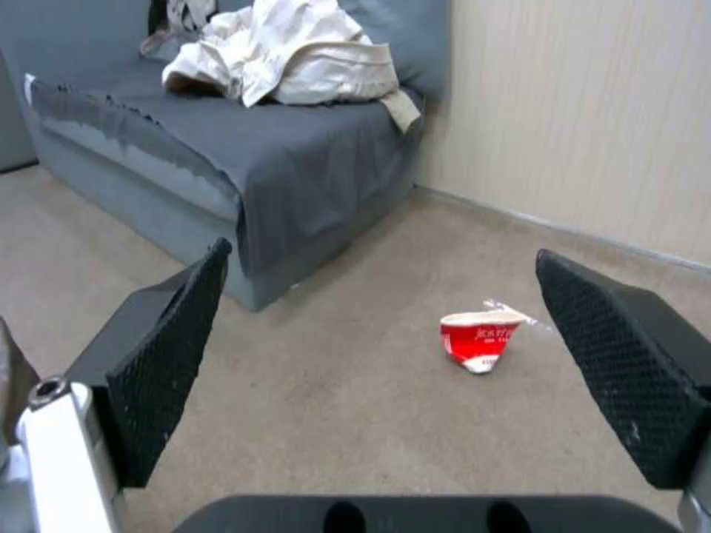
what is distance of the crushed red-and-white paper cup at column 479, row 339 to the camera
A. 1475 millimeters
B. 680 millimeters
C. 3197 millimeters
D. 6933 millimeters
B
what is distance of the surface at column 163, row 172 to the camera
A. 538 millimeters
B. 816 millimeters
B
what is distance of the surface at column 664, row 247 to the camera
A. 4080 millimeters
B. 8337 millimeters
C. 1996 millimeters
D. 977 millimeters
D
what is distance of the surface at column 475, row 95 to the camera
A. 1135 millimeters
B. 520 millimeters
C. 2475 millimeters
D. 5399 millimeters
A
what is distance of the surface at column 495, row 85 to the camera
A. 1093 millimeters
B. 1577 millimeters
A
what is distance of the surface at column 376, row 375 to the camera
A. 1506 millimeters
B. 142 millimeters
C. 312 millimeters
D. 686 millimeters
D
